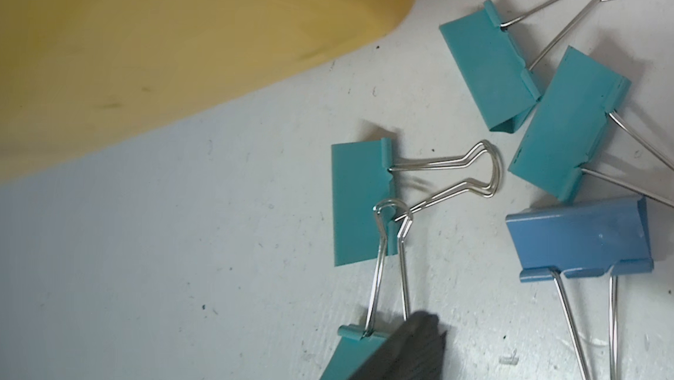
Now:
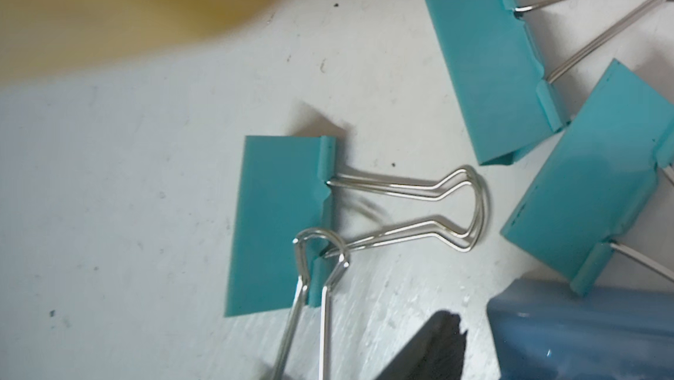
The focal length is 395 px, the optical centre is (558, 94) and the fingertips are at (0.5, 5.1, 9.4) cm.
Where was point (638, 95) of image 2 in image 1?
[587, 67]
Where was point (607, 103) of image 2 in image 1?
[568, 76]
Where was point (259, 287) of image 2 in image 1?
[354, 246]
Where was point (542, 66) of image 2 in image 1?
[523, 60]
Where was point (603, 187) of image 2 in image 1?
[571, 131]
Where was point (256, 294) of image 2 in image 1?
[353, 251]
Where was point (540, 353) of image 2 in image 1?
[545, 246]
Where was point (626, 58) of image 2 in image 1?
[580, 45]
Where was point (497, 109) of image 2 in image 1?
[498, 94]
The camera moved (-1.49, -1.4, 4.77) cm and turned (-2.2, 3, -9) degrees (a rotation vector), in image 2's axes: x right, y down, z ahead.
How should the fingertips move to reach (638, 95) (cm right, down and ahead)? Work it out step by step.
Same point in image 1: (587, 67)
Lens distortion: small
With the camera's turn undone = (587, 67) rotated by (2.2, -3, 9) degrees = (571, 55)
Shift in x = 571 - 638 = -67 px
Pixels from centre = 571 - 558 = 13 px
Depth = (focal length * move right - pixels from centre * move ahead) / shift = (395 * (-1.49) - 13 * 4.77) / (-67) = (-588.55 - 62.01) / (-67) = -650.56 / (-67) = 9.7 cm
Right of the camera = (x - centre x) * depth / focal length = (638 - 558) * 9.7 / 395 = 2.0 cm
Down from the camera = (y - centre y) * depth / focal length = (95 - 94) * 9.7 / 395 = 0.0 cm
From the fingertips = (right, down, depth) - fingertips = (2.0, 0.0, 9.7) - (0.5, 5.1, 9.4) = (1.5, -5.1, 0.3) cm
Between the fingers? no
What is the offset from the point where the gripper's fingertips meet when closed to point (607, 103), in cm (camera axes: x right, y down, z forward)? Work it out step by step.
Same point in image 1: (568, 76)
Lens distortion: small
With the camera's turn undone = (568, 76) rotated by (2.2, -3, 9) degrees = (551, 61)
Shift in x = 551 - 607 = -56 px
Pixels from centre = 551 - 558 = -7 px
Depth = (focal length * move right - pixels from centre * move ahead) / shift = (395 * (-1.49) - (-7) * 4.77) / (-56) = (-588.55 - (-33.39)) / (-56) = -555.16 / (-56) = 9.9 cm
Right of the camera = (x - centre x) * depth / focal length = (607 - 558) * 9.9 / 395 = 1.2 cm
Down from the camera = (y - centre y) * depth / focal length = (103 - 94) * 9.9 / 395 = 0.2 cm
From the fingertips = (right, down, depth) - fingertips = (1.2, 0.2, 9.9) - (0.5, 5.1, 9.4) = (0.7, -4.9, 0.5) cm
Between the fingers? no
